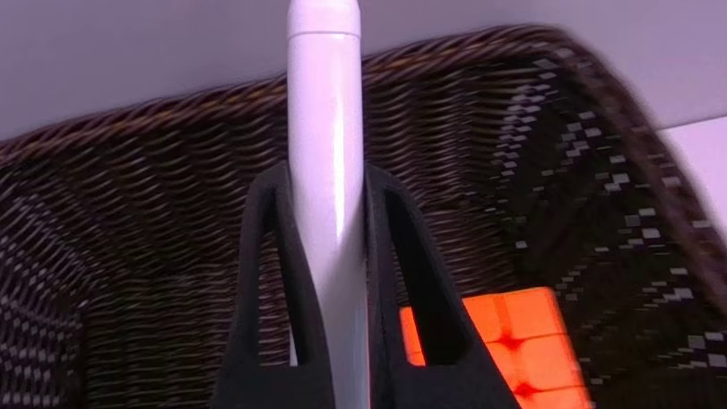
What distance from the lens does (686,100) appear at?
0.342 metres

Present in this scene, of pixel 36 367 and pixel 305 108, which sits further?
pixel 36 367

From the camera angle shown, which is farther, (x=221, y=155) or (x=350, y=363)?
(x=221, y=155)

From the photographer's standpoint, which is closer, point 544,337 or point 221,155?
point 544,337

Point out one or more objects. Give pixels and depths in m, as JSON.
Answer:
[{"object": "white marker", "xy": [324, 105], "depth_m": 0.116}]

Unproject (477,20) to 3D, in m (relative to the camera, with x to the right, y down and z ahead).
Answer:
(0.048, -0.081, 0.261)

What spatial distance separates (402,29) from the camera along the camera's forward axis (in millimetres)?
256

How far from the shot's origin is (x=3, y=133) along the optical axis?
24.9 centimetres

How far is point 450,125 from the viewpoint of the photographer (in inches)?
11.27

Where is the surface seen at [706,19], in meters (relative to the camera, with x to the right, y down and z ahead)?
(0.159, -0.087, 0.294)

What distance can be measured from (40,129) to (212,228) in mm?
97

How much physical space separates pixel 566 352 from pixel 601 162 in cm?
7.7

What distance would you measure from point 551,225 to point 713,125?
14.7 cm

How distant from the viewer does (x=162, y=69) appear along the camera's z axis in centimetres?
24.3

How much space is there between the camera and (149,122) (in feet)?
0.799

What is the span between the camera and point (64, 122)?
248 millimetres

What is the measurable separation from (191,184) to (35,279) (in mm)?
91

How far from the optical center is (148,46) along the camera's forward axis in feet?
0.761
